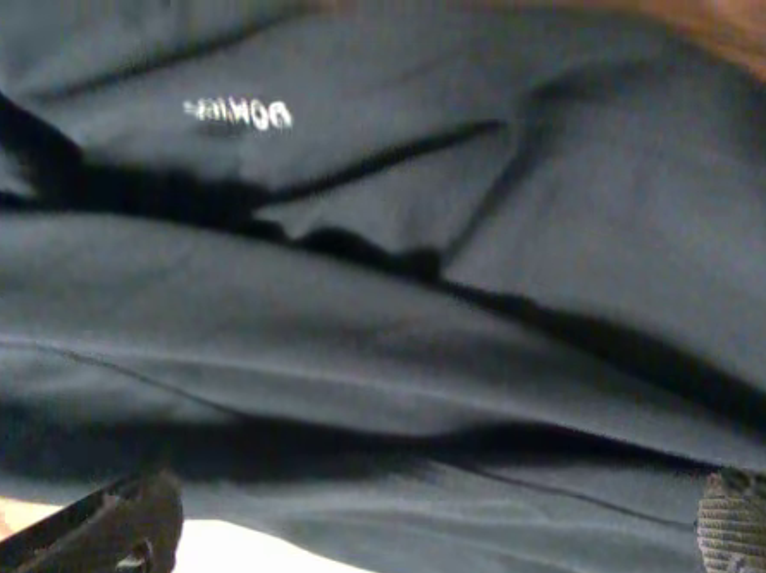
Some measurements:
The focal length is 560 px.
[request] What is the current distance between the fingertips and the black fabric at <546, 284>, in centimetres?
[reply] Close to 9.8 cm.
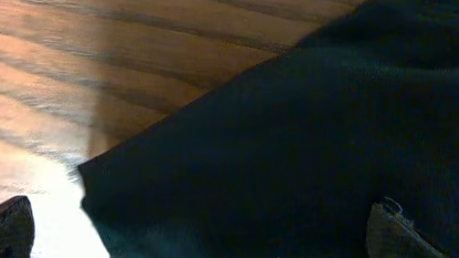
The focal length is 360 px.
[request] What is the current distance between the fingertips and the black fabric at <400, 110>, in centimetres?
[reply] Close to 7.7 cm.
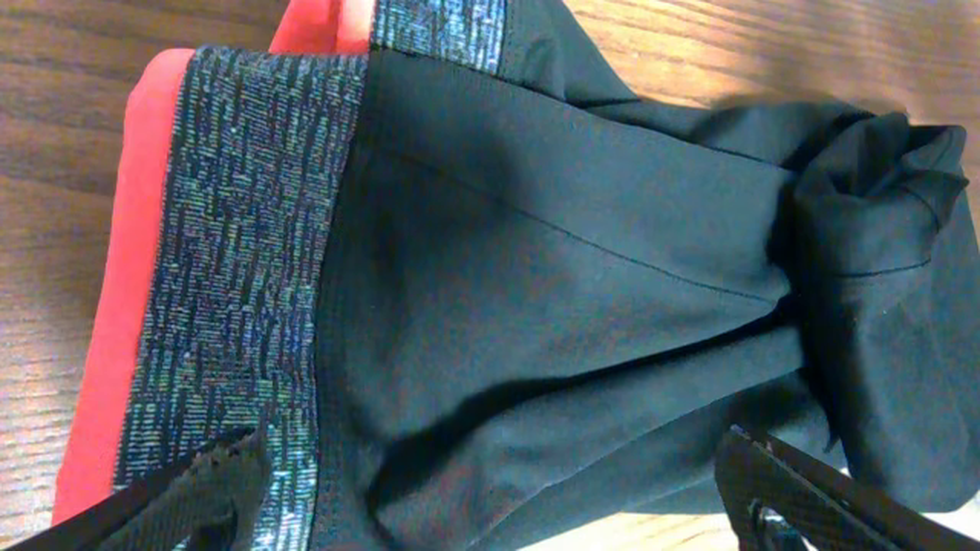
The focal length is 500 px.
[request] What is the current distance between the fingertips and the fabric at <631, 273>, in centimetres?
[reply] Close to 11.9 cm.
